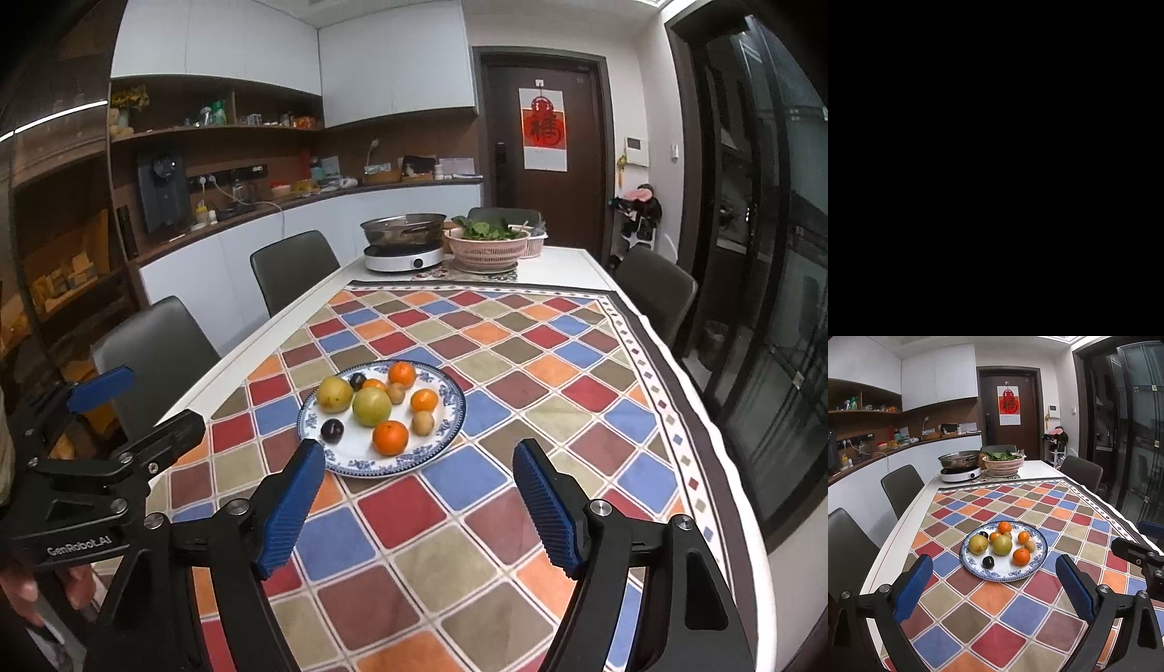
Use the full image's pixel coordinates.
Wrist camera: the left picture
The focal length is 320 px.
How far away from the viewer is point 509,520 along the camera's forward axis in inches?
10.40

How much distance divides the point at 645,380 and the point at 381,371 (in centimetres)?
41.6

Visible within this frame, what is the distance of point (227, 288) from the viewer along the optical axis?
42.63 inches

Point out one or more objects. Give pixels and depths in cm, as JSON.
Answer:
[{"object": "blue-patterned white plate", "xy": [446, 440], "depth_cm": 34.4}, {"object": "yellow pear", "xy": [335, 395], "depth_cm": 39.2}, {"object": "green apple", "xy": [371, 406], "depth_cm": 37.3}]

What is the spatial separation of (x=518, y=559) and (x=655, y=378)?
0.373m

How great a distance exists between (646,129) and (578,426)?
2.400m

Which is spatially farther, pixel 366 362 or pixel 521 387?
pixel 366 362

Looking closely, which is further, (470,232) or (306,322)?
(470,232)

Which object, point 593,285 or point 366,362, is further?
point 593,285

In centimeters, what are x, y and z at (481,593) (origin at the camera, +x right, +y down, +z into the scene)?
(5.1, 19.5, 20.6)

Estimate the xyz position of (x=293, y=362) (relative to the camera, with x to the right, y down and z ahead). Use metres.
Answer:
(-0.223, 0.011, 0.540)

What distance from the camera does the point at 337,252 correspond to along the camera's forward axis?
6.094 ft

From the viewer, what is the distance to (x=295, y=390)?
0.468 metres

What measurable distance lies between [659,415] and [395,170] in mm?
2180

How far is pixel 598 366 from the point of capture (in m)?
0.453

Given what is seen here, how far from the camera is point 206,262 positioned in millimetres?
961

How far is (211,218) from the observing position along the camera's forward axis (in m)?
1.231

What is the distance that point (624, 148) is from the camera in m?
1.509
